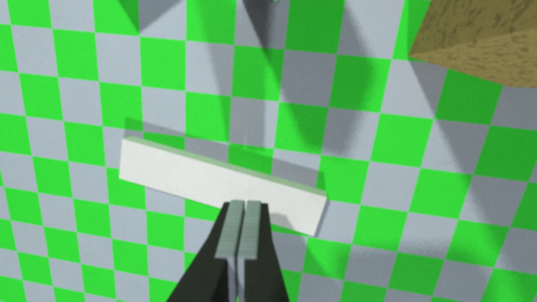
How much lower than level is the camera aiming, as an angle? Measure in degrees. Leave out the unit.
73
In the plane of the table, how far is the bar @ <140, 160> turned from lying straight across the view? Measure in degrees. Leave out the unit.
14
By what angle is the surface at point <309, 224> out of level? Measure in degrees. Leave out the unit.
0
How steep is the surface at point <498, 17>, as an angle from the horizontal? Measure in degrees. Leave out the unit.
90
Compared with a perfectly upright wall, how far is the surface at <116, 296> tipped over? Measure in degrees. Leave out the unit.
90
